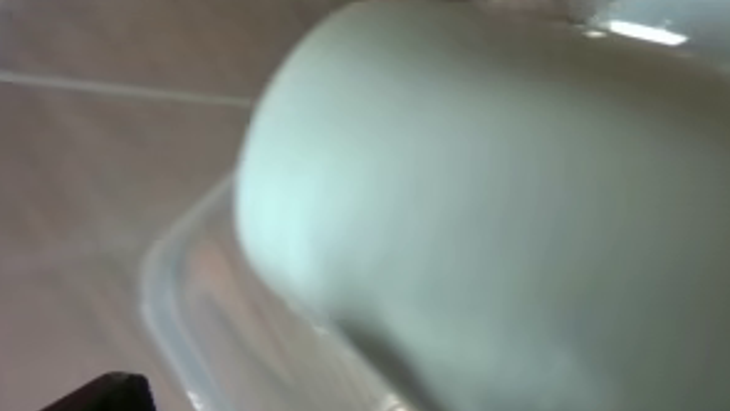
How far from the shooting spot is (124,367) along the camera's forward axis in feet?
0.780

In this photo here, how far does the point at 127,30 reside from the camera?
0.223 metres

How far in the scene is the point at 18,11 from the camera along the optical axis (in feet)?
0.793

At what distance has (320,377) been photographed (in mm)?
204

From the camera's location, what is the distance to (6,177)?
0.252 meters

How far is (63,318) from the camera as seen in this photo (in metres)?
0.247

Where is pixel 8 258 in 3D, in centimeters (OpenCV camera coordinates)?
(-10.3, 1.5, 25.5)

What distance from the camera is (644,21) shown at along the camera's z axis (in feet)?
0.508

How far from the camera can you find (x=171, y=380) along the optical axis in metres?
0.229

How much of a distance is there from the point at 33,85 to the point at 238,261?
0.277ft

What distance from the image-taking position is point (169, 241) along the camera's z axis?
8.82 inches

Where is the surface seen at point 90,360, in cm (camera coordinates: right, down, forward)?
(-7.6, 4.3, 24.4)

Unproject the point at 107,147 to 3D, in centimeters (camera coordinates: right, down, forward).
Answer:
(-6.9, -1.7, 23.1)

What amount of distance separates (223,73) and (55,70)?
58 millimetres
